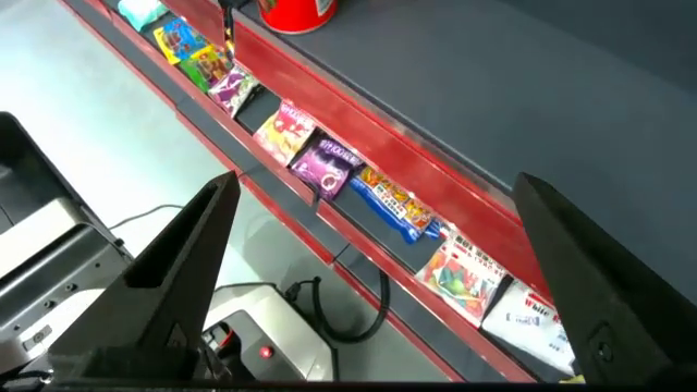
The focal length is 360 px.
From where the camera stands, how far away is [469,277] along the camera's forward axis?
22.69 inches

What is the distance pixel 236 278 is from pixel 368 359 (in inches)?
19.22

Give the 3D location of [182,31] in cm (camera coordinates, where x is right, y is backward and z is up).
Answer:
(-39.7, -86.3, 40.3)

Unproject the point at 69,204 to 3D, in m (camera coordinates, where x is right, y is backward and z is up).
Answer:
(-0.323, -0.415, -0.008)

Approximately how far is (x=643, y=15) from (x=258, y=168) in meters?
1.054

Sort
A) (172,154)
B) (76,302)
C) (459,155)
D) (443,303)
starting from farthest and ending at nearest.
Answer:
1. (172,154)
2. (443,303)
3. (76,302)
4. (459,155)

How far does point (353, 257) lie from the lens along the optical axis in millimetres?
1042

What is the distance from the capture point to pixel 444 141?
23.7 cm

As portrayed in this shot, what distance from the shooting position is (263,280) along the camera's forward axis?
1147mm

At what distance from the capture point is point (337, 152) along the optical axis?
2.311 feet

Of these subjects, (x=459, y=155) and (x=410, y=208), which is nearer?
(x=459, y=155)

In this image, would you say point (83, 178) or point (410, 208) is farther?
point (83, 178)

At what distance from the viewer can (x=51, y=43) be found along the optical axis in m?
1.674

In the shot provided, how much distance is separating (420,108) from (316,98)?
87 mm

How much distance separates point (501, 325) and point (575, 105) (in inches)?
16.47

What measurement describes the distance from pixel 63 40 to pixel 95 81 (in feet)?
1.097

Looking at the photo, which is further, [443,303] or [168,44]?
[168,44]

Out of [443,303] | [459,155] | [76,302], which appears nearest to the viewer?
[459,155]

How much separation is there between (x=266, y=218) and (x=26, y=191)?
2.609 ft

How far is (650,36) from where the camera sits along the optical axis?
0.852 feet

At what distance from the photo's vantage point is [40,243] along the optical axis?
389 mm

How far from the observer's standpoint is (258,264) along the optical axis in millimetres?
1169

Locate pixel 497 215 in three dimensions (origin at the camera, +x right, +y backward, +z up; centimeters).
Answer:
(9.3, -22.1, -1.1)
